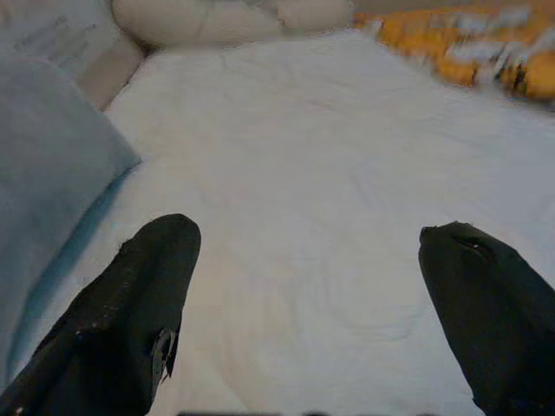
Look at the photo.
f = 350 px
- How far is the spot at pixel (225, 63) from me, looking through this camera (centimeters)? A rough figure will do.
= 95
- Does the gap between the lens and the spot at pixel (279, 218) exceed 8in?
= Yes.
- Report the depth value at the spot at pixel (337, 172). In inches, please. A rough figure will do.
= 20
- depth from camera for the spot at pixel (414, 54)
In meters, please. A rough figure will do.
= 0.88
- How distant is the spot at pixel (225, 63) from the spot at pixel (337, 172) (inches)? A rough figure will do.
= 24
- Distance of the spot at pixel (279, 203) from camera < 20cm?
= No.
